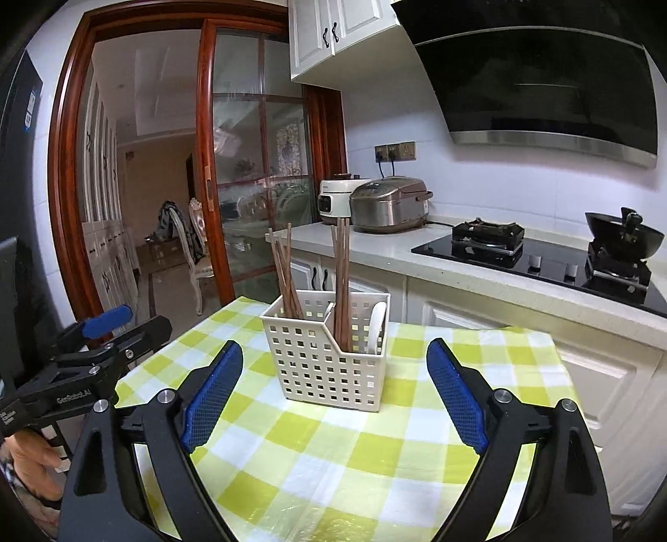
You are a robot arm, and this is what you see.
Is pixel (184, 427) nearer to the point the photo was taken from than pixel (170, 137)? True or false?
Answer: True
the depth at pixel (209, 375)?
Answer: About 0.091 meters
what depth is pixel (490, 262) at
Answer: About 0.555 meters
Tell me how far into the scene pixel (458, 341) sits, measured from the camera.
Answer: About 0.447 meters
